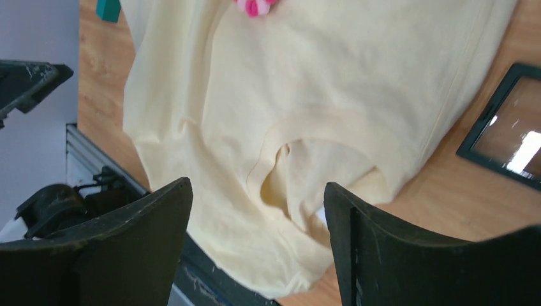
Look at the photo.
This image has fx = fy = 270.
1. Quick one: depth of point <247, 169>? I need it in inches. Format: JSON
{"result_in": 13.1}
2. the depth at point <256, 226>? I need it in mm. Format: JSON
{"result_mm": 333}
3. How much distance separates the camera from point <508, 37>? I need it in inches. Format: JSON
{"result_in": 7.1}
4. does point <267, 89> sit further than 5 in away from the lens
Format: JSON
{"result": true}
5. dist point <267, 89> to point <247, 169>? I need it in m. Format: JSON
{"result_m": 0.099}
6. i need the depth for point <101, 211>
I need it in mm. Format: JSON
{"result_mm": 454}
